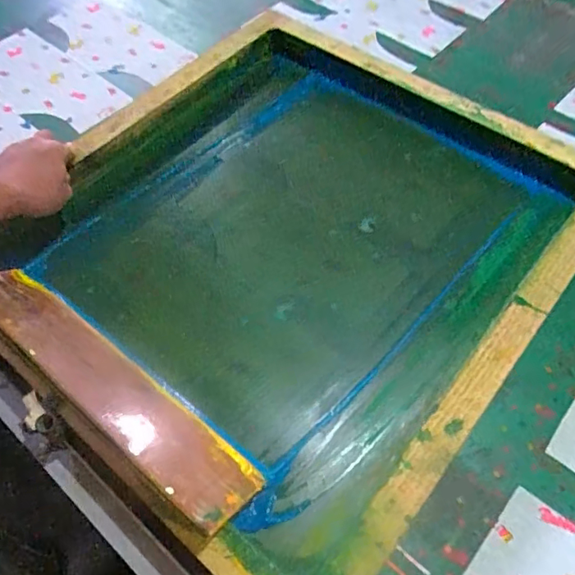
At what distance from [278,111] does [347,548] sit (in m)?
0.657

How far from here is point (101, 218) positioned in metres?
0.702

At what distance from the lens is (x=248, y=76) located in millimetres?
844

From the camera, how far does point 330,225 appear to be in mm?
707

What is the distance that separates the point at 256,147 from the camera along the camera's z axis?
80.6 centimetres

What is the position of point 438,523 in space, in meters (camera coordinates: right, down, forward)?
(0.146, 0.232, 0.499)

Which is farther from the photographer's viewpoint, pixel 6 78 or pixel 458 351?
pixel 6 78

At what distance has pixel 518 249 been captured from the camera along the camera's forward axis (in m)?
0.681

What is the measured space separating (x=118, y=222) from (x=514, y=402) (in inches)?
21.62

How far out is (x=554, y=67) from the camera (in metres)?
0.953

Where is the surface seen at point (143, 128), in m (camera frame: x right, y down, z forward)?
(-0.220, -0.239, 0.754)

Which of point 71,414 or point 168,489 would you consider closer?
point 168,489

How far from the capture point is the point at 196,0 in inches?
42.64

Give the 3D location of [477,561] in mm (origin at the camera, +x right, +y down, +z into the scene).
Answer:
(177, 258, 481)

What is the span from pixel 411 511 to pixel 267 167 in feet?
1.699

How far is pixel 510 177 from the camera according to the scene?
2.420 ft

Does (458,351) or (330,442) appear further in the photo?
(458,351)

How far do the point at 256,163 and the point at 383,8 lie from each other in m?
0.540

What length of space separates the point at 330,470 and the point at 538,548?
8.02 inches

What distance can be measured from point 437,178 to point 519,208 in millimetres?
115

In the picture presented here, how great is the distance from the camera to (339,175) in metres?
0.763

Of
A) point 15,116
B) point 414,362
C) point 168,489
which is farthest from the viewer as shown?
point 15,116

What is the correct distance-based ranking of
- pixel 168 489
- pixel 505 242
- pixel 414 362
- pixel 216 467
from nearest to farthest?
1. pixel 168 489
2. pixel 216 467
3. pixel 414 362
4. pixel 505 242
